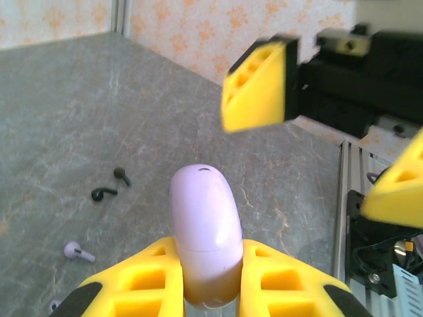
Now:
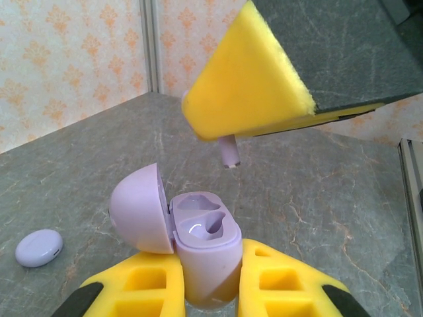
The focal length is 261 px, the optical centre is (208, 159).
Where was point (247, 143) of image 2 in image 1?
[210, 116]
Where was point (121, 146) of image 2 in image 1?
[74, 90]
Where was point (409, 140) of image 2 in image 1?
[349, 143]
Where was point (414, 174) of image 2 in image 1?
[347, 175]
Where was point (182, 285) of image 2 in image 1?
on the gripper
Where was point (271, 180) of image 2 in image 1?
[227, 159]
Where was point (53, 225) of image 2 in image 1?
out of view
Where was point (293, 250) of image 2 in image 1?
hidden
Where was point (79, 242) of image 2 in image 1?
[14, 195]
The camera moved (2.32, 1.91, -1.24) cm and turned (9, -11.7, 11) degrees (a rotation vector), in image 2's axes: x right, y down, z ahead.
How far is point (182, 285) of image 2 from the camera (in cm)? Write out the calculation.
Same point in image 1: it moves with the camera, so can't triangulate
Depth: about 6.3 cm
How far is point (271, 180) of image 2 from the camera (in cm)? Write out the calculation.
Same point in image 1: (227, 159)
Lens distortion: small
Corrected for the turn = (227, 159) rotated by (-9, 11.7, -11) degrees = (286, 192)
Shift in x = 286 - 271 = 15 px
Pixels from centre = 286 - 208 = 78 px
Depth = (focal length * move right - pixels from centre * move ahead) / shift = (261 * 2.32 - 78 * (-1.24)) / 15 = (605.52 - (-96.72)) / 15 = 702.24 / 15 = 46.8 cm
